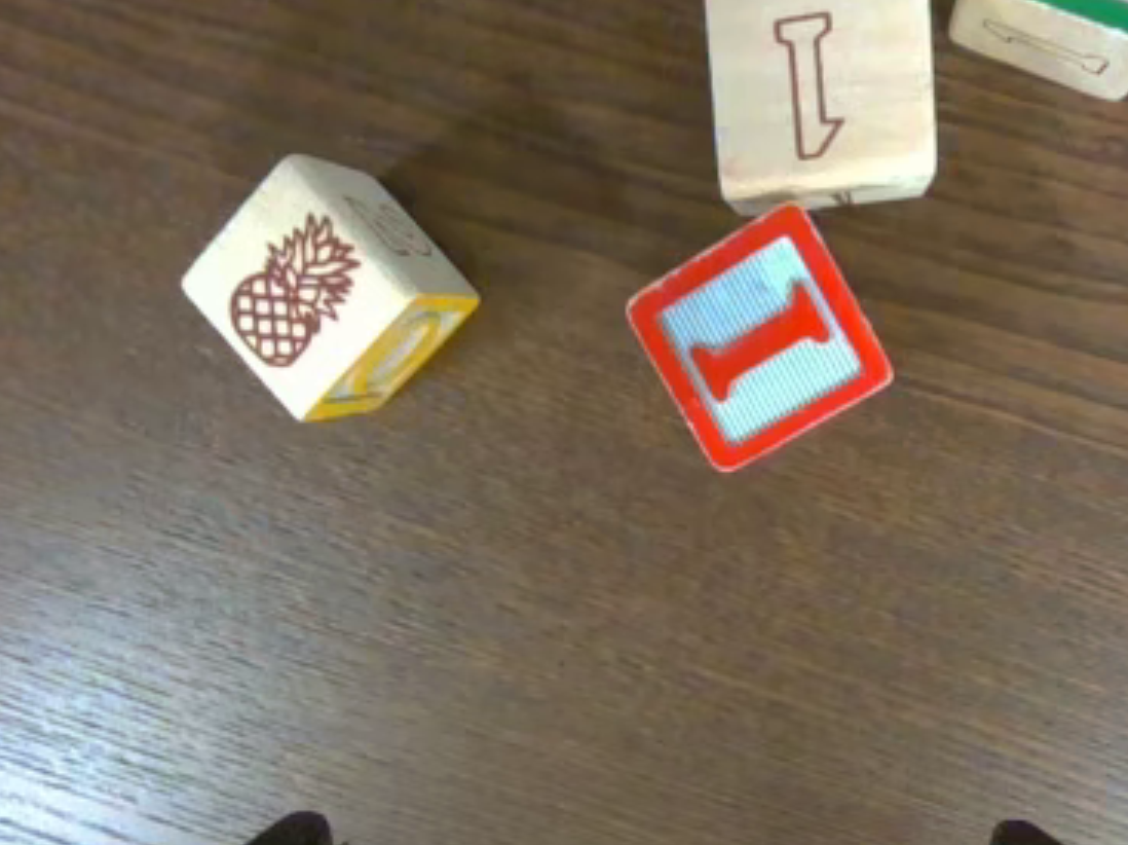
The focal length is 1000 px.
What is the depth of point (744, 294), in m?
0.145
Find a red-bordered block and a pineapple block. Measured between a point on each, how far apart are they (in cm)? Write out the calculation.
Red-bordered block: pixel (756, 334), depth ≈ 14.5 cm
Pineapple block: pixel (325, 282), depth ≈ 15.7 cm
Difference across the image ≈ 6.7 cm
Depth difference = 15.7 − 14.5 = 1.2 cm
Straight-line distance = √(difference across the image² + depth difference²) = √(6.7² + 1.2²) = 6.8 cm
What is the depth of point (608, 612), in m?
0.190
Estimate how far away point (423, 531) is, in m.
0.195
